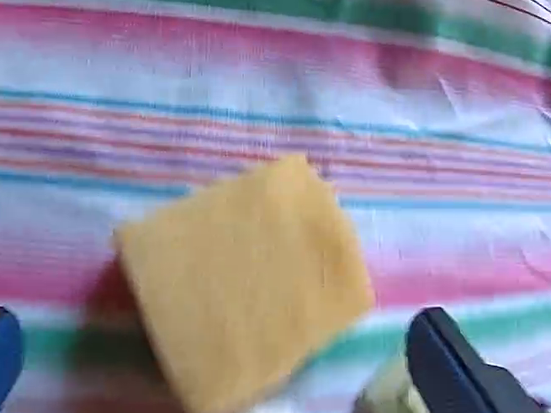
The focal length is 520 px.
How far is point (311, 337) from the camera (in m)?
0.131
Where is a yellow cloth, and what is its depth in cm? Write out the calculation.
Position in the image: (246, 276)
Endpoints: (207, 187), (291, 372)
Span in the image = sqrt((291 - 207)^2 + (372 - 187)^2) = 203 px
Actual span: about 5.4 cm
Depth = focal length * actual span / span in the image = 520 * 5.4 / 203 = 13.8 cm
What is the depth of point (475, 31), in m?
0.212
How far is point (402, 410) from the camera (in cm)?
13.9
